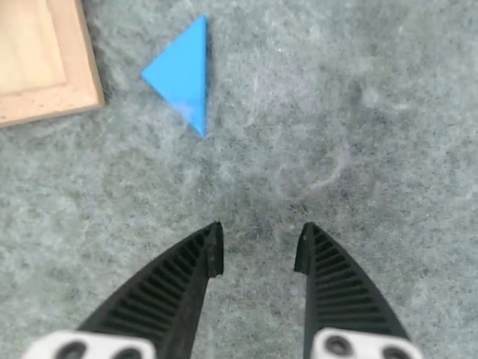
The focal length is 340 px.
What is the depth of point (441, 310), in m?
0.158
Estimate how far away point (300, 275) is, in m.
0.150
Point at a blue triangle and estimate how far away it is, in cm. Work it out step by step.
Position in the image: (175, 74)
Edges: (142, 75), (205, 76)
Apparent size = sqrt((205 - 142)^2 + (76 - 75)^2) = 63 px
True size ≈ 2.5 cm
Distance = focal length * true size / apparent size = 340 * 2.5 / 63 = 13.5 cm
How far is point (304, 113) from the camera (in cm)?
14.6
